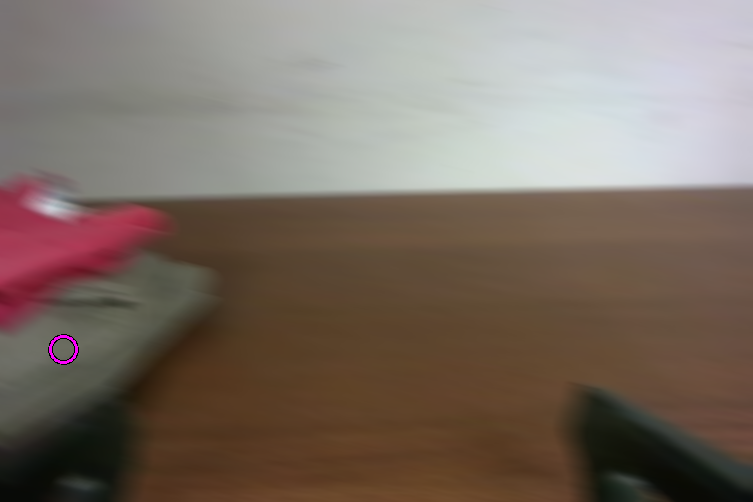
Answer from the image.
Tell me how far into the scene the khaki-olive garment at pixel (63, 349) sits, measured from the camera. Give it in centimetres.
About 27.1 cm.
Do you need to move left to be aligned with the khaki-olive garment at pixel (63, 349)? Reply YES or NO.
YES.
